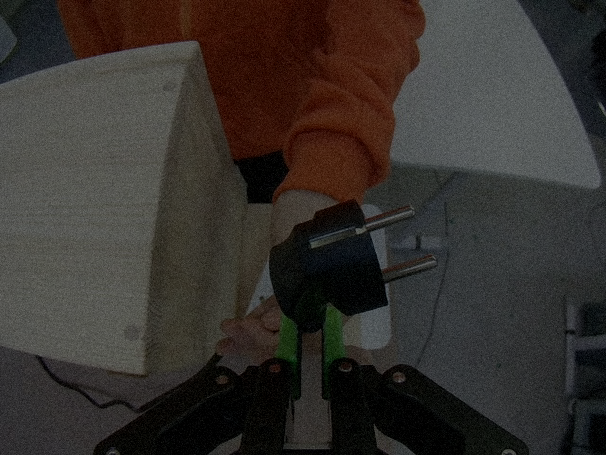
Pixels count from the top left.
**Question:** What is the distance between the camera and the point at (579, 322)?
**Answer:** 1.36 meters

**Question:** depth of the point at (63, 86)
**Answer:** 0.18 meters

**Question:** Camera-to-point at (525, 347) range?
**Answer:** 1.32 meters

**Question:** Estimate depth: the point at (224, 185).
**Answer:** 0.33 meters

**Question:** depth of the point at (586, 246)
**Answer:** 1.49 meters

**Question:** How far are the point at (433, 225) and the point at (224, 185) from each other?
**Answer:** 1.34 meters

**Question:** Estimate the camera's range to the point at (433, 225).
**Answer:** 1.49 meters

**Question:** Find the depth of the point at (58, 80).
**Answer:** 0.18 meters

